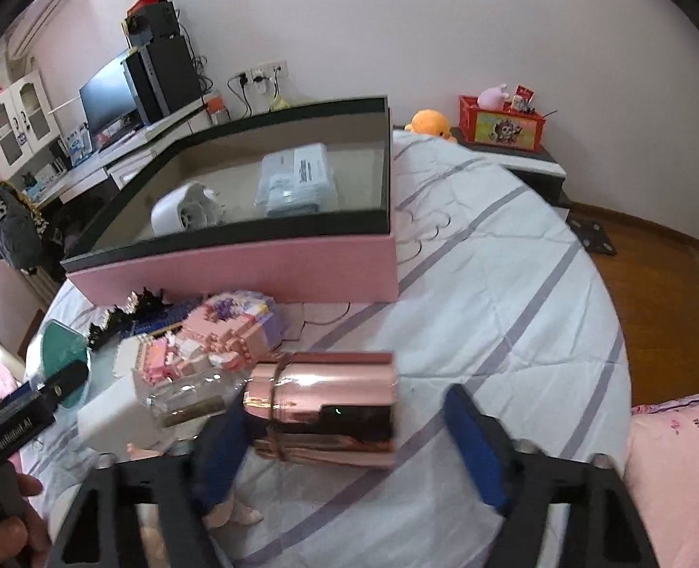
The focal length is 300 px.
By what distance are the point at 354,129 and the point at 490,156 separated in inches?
33.35

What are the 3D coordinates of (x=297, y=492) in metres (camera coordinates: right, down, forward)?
(-0.022, 0.086, 0.100)

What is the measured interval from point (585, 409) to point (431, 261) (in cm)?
12.4

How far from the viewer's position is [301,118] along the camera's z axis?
29.8cm

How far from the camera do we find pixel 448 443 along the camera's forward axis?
0.347ft

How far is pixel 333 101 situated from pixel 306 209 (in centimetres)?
17.1

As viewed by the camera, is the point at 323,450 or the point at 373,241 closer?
the point at 323,450

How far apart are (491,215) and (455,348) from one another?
0.387 feet

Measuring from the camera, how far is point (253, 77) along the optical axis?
1.061m

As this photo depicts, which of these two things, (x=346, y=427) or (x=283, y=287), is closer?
(x=346, y=427)

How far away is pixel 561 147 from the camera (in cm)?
106.4

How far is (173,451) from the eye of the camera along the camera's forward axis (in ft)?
0.213

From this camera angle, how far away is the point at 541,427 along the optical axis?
10.1 centimetres

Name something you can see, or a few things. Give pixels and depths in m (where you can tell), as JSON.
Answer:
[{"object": "rose-gold metal cylinder", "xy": [322, 406], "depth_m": 0.092}, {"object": "white block", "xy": [115, 415], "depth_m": 0.098}, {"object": "red crate", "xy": [501, 123], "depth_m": 0.906}, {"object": "glass bottle", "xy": [188, 401]}, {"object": "clear packet", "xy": [296, 178]}]

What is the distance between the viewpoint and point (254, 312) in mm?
139

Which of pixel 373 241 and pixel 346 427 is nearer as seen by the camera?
pixel 346 427

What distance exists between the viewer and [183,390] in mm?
115

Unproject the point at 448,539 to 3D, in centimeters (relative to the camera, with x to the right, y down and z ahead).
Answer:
(3.8, 9.6, 7.8)
